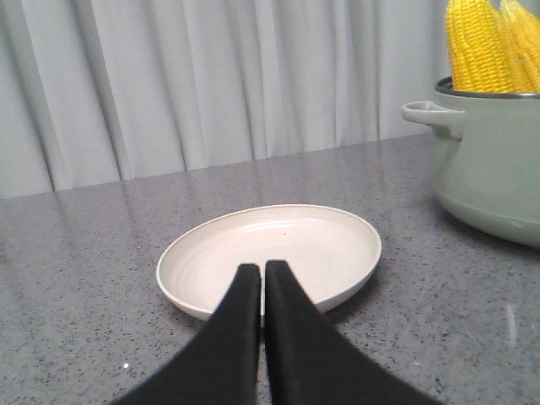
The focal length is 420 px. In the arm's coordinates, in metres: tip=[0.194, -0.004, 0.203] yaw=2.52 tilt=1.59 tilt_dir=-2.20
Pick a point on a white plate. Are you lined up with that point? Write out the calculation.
White plate: pixel (329, 246)
Spot straight below the gripper: below the picture
Offset right in the picture ≈ 0.053 m
Offset up in the picture ≈ 0.254 m
Picture right, in the arm's axes = (cos(yaw), sin(yaw)) = (cos(2.52), sin(2.52)) = (-0.813, 0.582)
Picture up, in the arm's axes = (-sin(yaw), cos(yaw)) = (-0.582, -0.813)
Move = offset right * picture right + offset up * picture up = 0.053 * (-0.813, 0.582) + 0.254 * (-0.582, -0.813) = (-0.191, -0.176) m
New position = tip + move = (0.194, -0.004) + (-0.191, -0.176) = (0.003, -0.180) m
Distance to move = sqrt((-0.191)^2 + (-0.176)^2) = 0.260 m
Lined up (within 0.02 m)? 0.260 >= 0.02, so no
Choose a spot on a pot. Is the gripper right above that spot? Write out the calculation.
Pot: pixel (486, 132)
Spot straight below the gripper: below the picture
Offset right in the picture ≈ 0.184 m
Offset up in the picture ≈ 0.229 m
Picture right, in the arm's axes = (cos(yaw), sin(yaw)) = (cos(2.52), sin(2.52)) = (-0.813, 0.582)
Picture up, in the arm's axes = (-sin(yaw), cos(yaw)) = (-0.582, -0.813)
Move = offset right * picture right + offset up * picture up = 0.184 * (-0.813, 0.582) + 0.229 * (-0.582, -0.813) = (-0.283, -0.079) m
New position = tip + move = (0.194, -0.004) + (-0.283, -0.079) = (-0.089, -0.083) m
Distance to move = sqrt((-0.283)^2 + (-0.079)^2) = 0.294 m
Lined up (within 0.02 m)? 0.294 >= 0.02, so no
